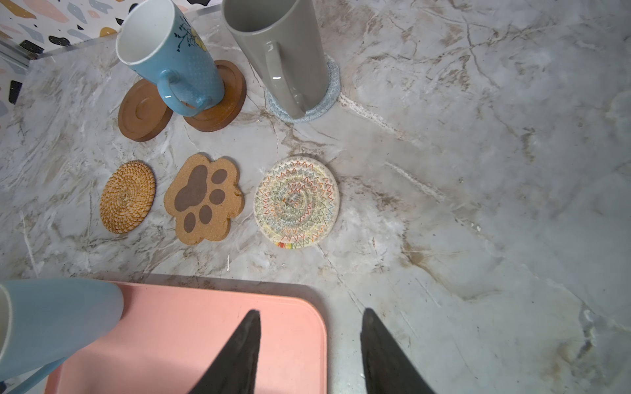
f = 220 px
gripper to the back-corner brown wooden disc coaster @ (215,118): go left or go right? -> Left.
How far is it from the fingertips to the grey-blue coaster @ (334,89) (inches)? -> 10.1 in.
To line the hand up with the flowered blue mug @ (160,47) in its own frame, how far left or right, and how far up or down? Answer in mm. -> Left 154 mm, up 113 mm.
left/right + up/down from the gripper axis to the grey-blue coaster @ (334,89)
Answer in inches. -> Right 1.1 in, up 2.9 in.
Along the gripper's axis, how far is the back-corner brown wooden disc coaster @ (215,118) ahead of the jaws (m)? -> 0.269 m.
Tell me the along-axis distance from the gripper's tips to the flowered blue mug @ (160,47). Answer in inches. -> 7.9 in.
